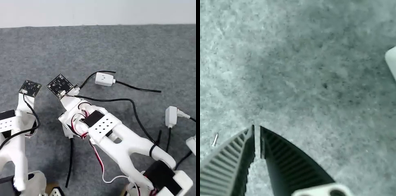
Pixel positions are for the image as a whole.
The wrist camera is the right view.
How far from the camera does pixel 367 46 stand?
12.4 centimetres

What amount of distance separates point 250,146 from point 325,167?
0.203ft

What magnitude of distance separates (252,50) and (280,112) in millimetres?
44

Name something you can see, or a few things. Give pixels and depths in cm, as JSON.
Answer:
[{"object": "grey counter", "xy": [203, 46], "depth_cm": 12.6}]

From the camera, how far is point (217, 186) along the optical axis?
0.251 ft

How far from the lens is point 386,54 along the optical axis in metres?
0.123

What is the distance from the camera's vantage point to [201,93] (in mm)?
135

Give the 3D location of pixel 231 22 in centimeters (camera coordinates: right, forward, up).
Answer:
(-4.0, 12.2, 4.6)

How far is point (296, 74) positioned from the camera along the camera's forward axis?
0.130 meters

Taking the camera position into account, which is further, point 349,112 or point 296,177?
point 349,112

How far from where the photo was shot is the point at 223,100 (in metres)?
0.135

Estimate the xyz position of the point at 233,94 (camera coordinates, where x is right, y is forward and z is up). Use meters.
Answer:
(-0.043, 0.134, 0.002)

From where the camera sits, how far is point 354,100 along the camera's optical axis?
133 millimetres

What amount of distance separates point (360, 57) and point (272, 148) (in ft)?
0.241

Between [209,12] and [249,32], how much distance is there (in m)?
0.027

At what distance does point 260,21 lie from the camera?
12.2cm

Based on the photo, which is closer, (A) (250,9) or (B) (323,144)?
(A) (250,9)
